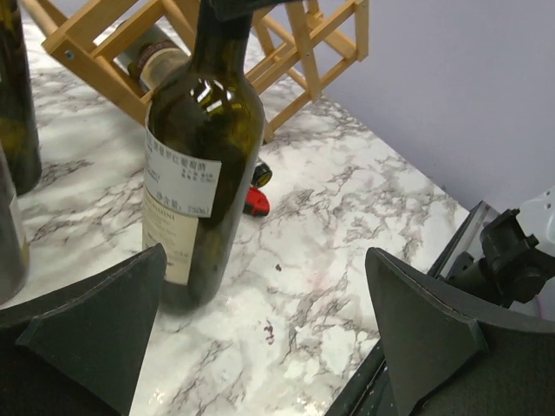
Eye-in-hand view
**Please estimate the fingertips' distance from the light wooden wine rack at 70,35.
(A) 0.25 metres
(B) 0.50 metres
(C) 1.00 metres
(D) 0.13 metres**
(A)

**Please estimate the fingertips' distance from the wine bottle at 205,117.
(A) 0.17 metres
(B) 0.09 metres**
(B)

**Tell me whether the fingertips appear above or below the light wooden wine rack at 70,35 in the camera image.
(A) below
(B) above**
(A)

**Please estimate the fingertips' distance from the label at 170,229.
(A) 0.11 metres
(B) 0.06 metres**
(A)

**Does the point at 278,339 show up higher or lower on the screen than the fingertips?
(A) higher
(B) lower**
(B)

